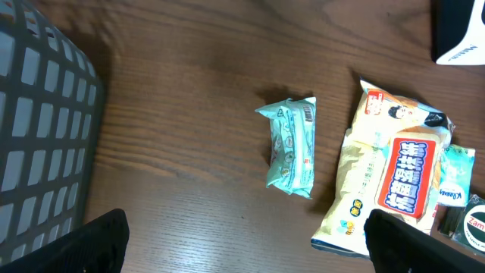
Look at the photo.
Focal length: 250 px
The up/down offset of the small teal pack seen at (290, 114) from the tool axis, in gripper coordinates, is 2.8 cm down.
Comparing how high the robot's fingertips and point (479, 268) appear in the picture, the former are higher.
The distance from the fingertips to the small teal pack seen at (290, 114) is 20.2 cm.
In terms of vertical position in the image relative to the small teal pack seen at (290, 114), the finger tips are further down.
